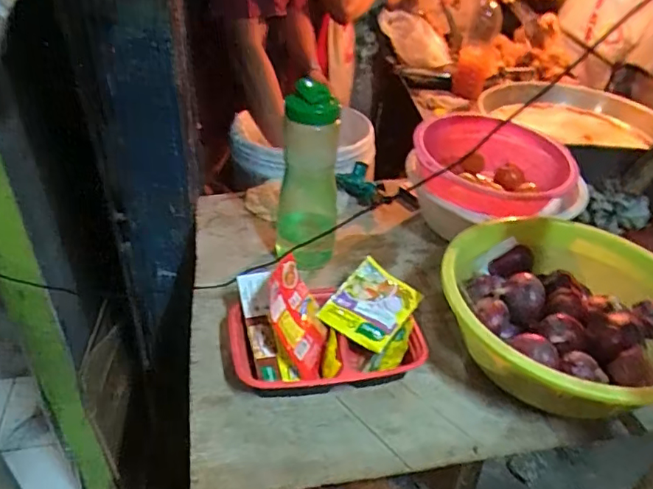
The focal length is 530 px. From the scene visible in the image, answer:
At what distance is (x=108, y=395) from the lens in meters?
1.206

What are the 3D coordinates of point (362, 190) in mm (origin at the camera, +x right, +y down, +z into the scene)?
(62, -95, 925)

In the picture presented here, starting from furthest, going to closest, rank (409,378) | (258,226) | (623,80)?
(623,80) → (258,226) → (409,378)

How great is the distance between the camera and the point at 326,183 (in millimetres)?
732

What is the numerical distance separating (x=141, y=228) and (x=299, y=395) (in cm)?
44.7

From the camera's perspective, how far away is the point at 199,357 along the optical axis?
631 mm

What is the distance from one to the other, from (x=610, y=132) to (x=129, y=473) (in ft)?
4.698

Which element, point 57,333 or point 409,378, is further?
point 57,333

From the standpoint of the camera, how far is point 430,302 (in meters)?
0.721

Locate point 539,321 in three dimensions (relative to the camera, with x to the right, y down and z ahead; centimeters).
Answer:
(24.4, 8.8, 60.5)

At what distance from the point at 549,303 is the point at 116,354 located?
0.899 metres

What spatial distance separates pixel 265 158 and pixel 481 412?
2.133 feet

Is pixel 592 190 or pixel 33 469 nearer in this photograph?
pixel 592 190

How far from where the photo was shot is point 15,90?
2.416ft

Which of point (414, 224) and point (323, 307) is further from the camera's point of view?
point (414, 224)

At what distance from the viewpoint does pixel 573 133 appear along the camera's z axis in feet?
4.175

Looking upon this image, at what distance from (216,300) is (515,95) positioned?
1189mm

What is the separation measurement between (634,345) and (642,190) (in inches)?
20.90

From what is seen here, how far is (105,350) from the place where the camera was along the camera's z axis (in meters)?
1.136

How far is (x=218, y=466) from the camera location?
0.513 m

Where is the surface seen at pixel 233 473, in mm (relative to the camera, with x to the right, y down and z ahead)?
(-90, 221, 509)

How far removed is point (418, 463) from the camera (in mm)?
533

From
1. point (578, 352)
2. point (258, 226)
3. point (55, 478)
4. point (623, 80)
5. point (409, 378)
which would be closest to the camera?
point (578, 352)
